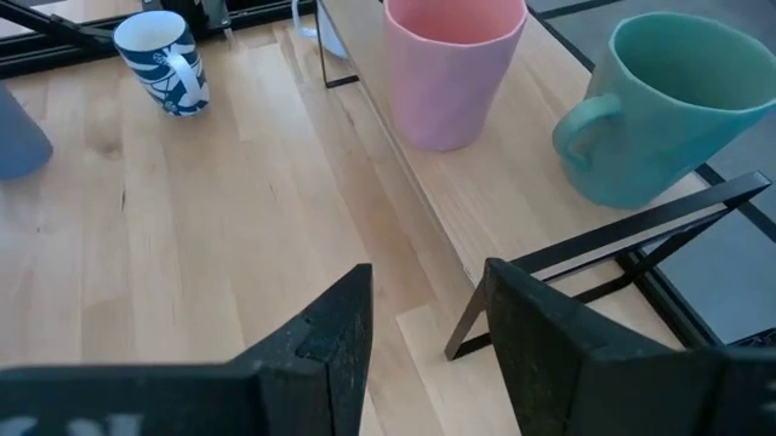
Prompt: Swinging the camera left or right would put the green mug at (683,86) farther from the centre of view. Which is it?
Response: Left.

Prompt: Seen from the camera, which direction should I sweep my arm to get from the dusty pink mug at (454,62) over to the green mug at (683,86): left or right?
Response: Right.

